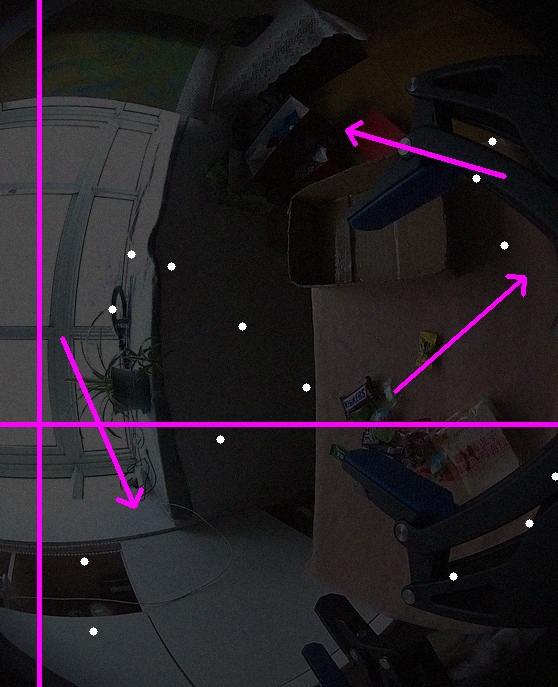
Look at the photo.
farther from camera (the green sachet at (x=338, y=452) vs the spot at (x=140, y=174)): the spot at (x=140, y=174)
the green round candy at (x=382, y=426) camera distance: 338 millimeters
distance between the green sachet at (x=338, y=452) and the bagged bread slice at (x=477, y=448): 244 millimeters
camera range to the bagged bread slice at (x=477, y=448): 209 millimeters
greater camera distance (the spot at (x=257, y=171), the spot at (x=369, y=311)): the spot at (x=257, y=171)
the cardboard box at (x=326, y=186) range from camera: 366 millimeters
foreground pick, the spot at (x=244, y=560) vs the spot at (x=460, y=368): the spot at (x=460, y=368)
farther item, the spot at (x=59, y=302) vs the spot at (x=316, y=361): the spot at (x=59, y=302)
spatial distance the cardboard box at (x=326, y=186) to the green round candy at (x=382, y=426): 377 millimeters
